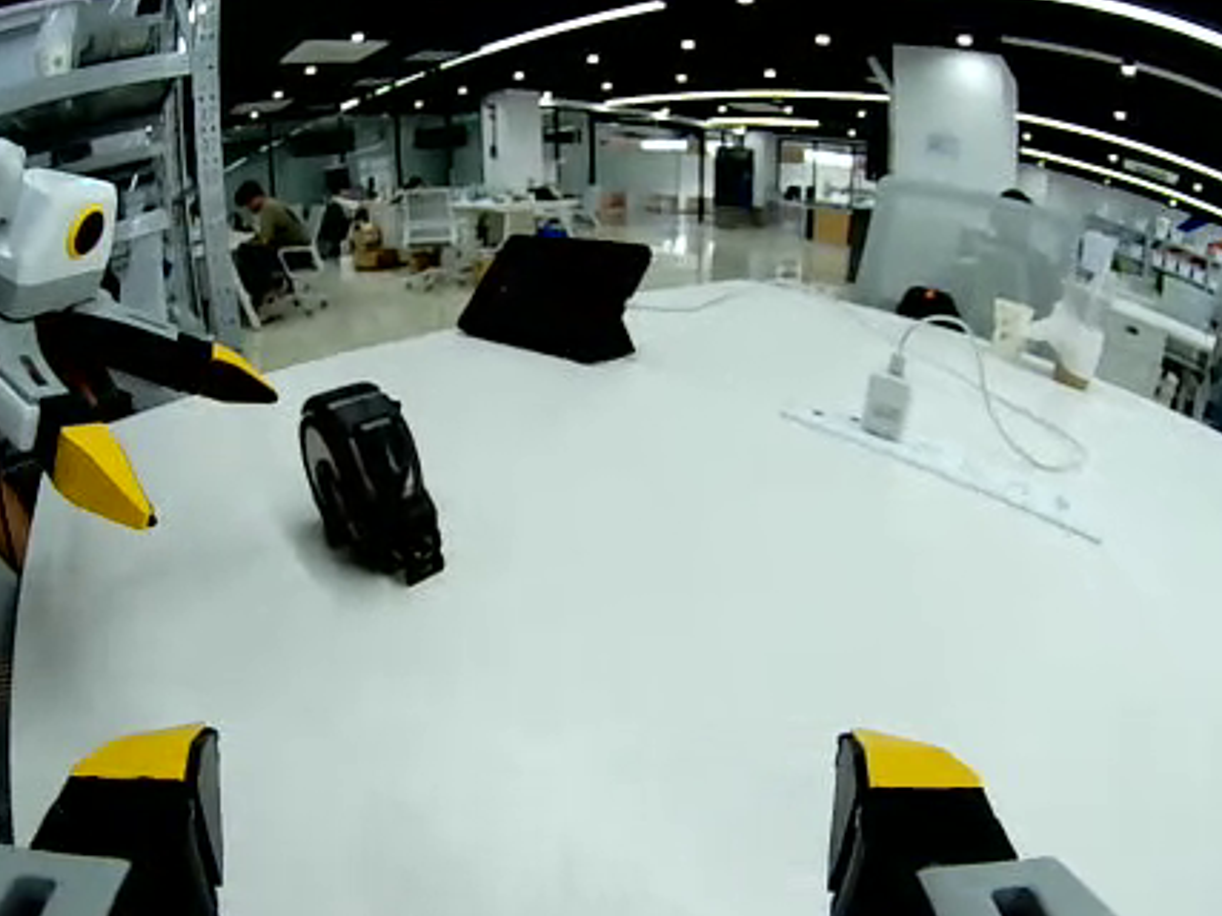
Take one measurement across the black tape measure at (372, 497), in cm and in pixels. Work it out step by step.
Physical span ~ 9.7 cm
Edge pixels: (339, 390), (396, 570)
Apparent span = sqrt((396 - 339)**2 + (570 - 390)**2) = 189 px
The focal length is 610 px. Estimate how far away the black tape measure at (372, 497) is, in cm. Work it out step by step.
Depth = focal length * physical span / apparent span = 610 * 9.7 / 189 = 31.3 cm
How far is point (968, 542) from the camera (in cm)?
30.3
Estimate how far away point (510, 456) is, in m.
0.430
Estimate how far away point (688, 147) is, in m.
4.936
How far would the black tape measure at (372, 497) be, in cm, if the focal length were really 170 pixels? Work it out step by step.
Depth = focal length * physical span / apparent span = 170 * 9.7 / 189 = 8.7 cm
